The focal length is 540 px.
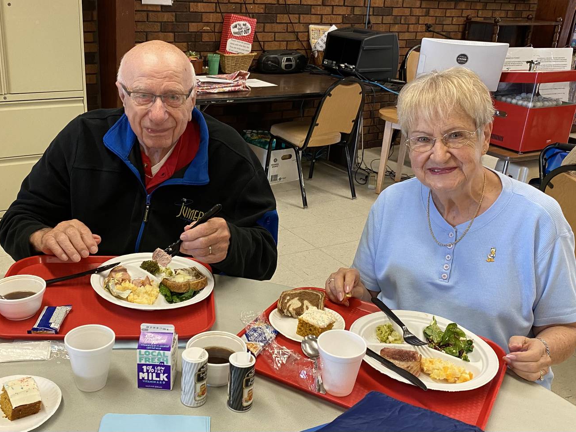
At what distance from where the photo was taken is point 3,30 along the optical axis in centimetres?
320

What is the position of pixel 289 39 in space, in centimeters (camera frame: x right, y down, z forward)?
(1, -163, 504)

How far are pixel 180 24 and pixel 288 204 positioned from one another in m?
1.70

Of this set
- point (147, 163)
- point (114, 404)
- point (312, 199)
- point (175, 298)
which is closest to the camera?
point (114, 404)

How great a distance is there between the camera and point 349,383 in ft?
3.47

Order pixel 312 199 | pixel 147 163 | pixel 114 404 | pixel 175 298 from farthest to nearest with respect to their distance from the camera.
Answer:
1. pixel 312 199
2. pixel 147 163
3. pixel 175 298
4. pixel 114 404

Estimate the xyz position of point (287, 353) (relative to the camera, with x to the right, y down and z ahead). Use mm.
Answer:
(-2, 297, 1183)

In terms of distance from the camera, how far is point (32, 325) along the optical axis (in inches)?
47.9

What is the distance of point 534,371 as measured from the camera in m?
1.16

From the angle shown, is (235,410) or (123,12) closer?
(235,410)

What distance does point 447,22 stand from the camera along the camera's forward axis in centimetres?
602

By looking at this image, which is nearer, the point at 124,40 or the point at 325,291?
the point at 325,291

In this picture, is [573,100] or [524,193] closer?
[524,193]

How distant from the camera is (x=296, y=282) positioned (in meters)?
3.08

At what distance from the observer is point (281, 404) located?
1055 millimetres

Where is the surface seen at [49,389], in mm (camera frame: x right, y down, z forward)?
(-447, 326, 1013)

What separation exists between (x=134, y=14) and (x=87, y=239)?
10.1 feet

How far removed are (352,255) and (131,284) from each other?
89.4 inches

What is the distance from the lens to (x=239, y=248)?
148cm

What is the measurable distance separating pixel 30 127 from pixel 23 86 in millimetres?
263

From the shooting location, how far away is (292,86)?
4.25m

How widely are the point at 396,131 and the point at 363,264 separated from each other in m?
3.95

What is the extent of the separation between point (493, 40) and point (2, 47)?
500 cm
